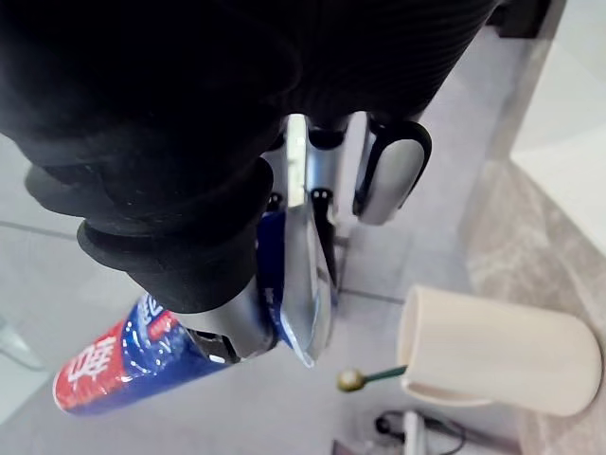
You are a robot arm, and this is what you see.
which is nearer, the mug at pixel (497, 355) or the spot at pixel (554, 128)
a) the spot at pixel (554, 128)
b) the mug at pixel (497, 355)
b)
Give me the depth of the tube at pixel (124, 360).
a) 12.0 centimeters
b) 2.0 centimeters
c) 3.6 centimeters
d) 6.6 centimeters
a)
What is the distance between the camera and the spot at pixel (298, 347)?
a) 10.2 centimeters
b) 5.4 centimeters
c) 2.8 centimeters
a)
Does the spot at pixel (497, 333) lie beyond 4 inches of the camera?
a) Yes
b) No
a)
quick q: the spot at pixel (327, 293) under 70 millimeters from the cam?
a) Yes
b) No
b)
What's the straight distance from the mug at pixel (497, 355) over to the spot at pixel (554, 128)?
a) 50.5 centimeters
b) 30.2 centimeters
b)
